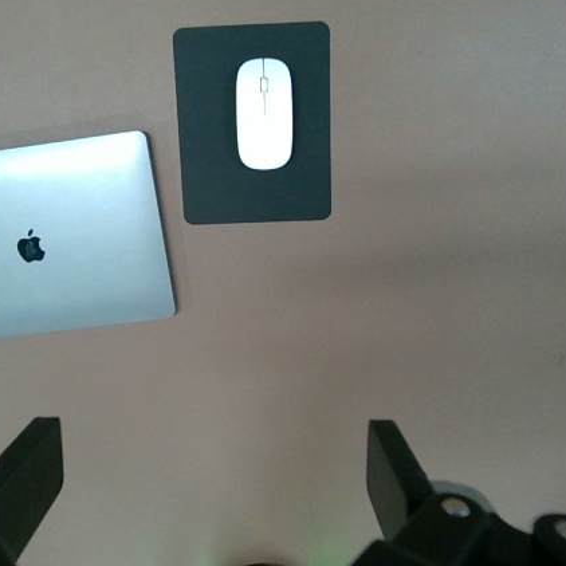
[request] How far forward until the jaws are level with the mouse at 264,89? I need it in cm.
[reply] 38.9cm
[request] Move the jaws to point at the mouse at 264,89: how far each way? I need it in cm.
[reply] 2.8cm to the right, 19.4cm up
